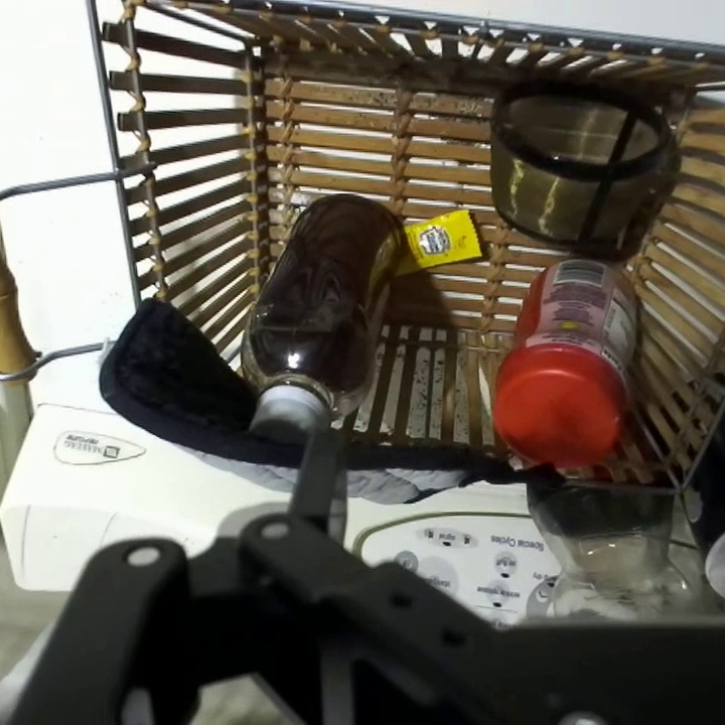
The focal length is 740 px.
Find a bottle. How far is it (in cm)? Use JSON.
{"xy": [320, 300], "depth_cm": 34.5}
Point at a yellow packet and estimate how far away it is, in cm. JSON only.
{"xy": [441, 238], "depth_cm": 44.7}
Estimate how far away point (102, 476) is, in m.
0.533
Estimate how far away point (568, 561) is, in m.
0.470
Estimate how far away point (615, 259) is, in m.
0.453
